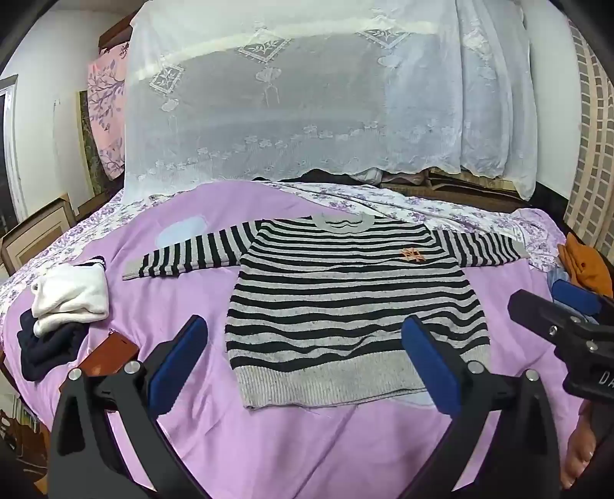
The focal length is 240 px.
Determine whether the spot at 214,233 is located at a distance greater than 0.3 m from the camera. Yes.
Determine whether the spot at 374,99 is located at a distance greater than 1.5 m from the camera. No.
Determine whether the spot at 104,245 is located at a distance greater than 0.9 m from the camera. No.
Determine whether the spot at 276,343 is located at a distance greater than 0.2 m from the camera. Yes.
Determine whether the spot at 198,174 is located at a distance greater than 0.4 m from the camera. Yes.
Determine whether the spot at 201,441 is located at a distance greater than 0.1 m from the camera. Yes.
